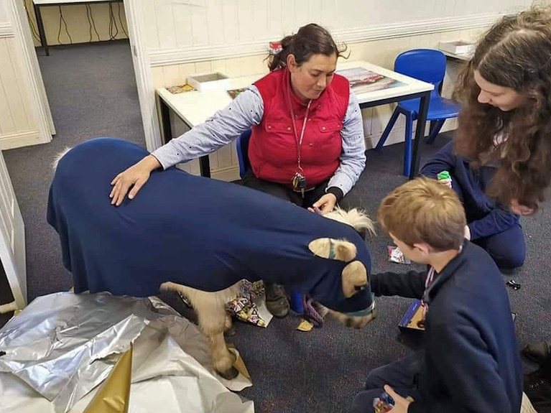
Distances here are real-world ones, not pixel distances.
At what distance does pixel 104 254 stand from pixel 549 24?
1.32 meters

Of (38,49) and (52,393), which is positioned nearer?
(52,393)

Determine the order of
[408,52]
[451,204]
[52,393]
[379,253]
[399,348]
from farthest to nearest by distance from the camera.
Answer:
[408,52] → [379,253] → [399,348] → [52,393] → [451,204]

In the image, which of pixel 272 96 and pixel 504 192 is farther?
pixel 272 96

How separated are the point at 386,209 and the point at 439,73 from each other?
2.50 m

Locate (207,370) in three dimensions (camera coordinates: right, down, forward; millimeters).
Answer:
(-212, 512, 1548)

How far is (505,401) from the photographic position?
1084mm

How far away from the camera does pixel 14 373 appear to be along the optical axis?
1.43m

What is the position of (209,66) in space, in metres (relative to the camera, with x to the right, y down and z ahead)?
(-0.39, -0.82, 2.91)

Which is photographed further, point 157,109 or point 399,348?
point 157,109

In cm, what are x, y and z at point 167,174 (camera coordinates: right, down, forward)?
(-33, -10, 153)

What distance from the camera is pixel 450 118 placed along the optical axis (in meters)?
3.30

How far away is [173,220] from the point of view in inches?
54.6

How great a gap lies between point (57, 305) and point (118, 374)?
0.74 m

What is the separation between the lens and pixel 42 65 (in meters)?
5.87

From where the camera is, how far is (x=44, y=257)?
248cm

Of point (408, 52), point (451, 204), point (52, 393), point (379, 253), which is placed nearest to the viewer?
point (451, 204)

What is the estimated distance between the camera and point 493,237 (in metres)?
2.25

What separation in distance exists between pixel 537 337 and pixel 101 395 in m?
1.72

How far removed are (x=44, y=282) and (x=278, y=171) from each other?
3.95 feet

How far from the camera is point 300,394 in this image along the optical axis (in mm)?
1739

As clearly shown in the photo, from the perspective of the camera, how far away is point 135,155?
1.60m

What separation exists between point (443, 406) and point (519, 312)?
1178 millimetres
